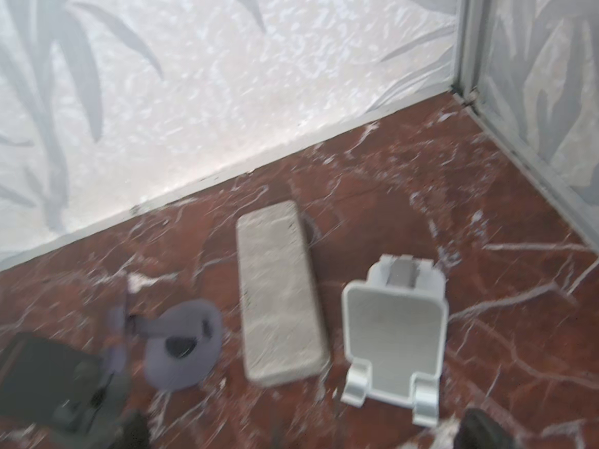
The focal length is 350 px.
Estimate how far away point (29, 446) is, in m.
0.329
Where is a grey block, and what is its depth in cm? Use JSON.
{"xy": [286, 351], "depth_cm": 28.0}
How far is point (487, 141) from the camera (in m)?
0.385
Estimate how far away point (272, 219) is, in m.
0.357
